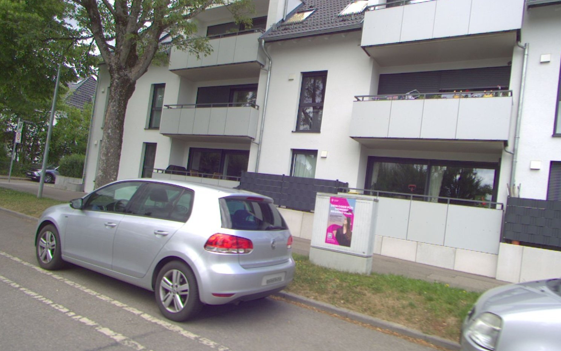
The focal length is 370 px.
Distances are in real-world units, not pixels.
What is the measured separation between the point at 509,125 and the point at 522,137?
3.06 feet

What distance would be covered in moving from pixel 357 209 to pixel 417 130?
5.12m

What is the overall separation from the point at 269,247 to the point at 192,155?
1444 centimetres

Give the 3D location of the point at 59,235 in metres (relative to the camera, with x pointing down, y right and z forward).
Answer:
(0.79, -3.01, 5.14)

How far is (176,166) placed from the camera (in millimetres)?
17365

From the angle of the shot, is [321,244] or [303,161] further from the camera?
[303,161]

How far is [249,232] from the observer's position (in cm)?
405

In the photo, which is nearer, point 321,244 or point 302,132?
point 321,244

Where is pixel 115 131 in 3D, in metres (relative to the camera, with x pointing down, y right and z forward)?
(-1.12, -4.35, 10.06)

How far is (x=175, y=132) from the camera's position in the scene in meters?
16.6

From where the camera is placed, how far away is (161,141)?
17930 millimetres

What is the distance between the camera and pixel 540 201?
28.3 feet

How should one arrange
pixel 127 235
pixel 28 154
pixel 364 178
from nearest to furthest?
pixel 127 235 < pixel 364 178 < pixel 28 154

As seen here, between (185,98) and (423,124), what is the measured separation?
456 inches

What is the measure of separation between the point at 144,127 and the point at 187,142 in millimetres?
2435

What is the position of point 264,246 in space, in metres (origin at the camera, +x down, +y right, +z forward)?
(0.78, -0.18, 4.23)

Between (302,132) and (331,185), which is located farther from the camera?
(302,132)

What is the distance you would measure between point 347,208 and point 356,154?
6.05m

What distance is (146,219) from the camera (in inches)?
173

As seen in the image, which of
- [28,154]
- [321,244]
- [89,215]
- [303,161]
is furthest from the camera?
[28,154]

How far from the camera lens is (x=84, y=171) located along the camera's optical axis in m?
20.7

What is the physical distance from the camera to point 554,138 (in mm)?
9596

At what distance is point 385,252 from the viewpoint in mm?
10629
